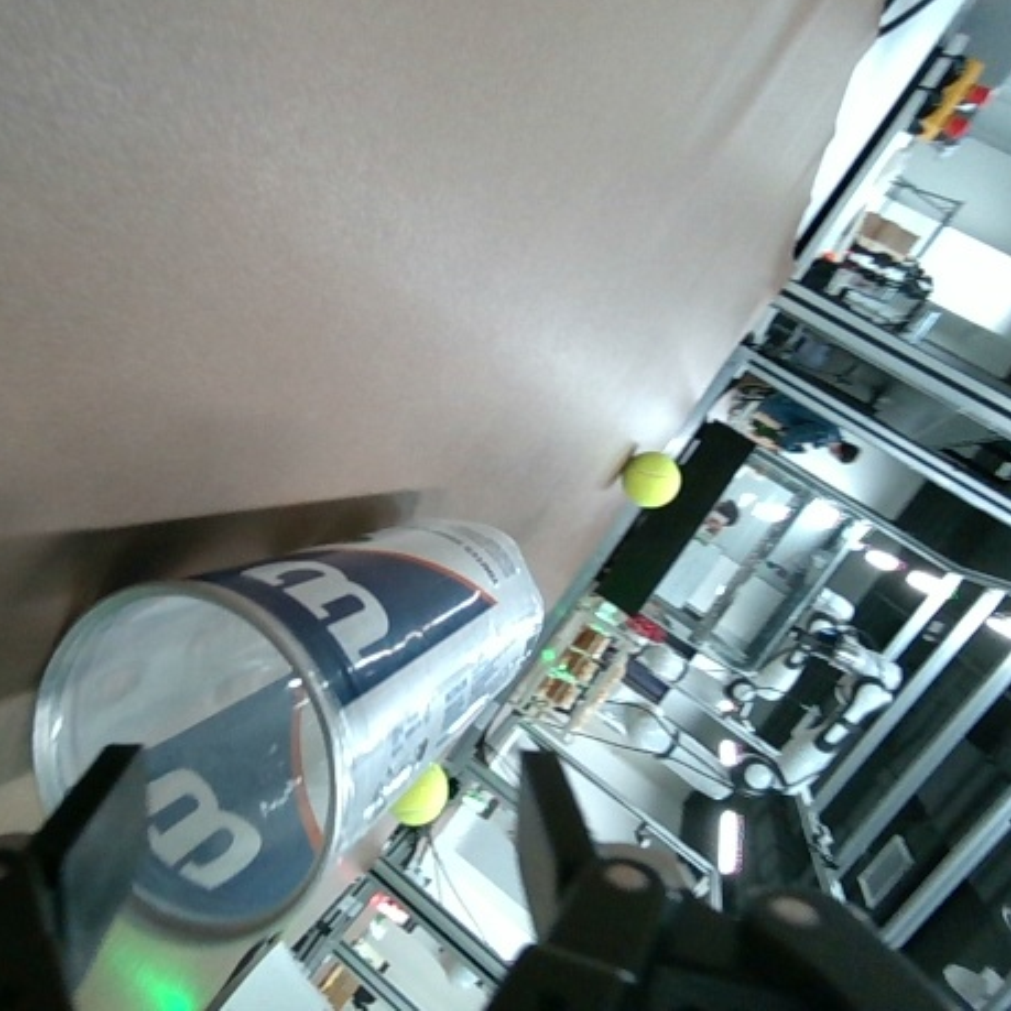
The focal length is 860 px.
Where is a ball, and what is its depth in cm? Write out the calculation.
Pixel: (650, 476)
Endpoints: (622, 480), (679, 480)
Size in the image = 679 - 622 = 57 px
Physical size ~ 5.8 cm
Depth = focal length * physical size / size in the image = 860 * 5.8 / 57 = 87.5 cm
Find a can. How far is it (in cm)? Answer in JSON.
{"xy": [243, 719], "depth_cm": 21.6}
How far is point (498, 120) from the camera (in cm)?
21.1
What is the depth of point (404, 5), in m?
0.15
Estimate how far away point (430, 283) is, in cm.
23.5
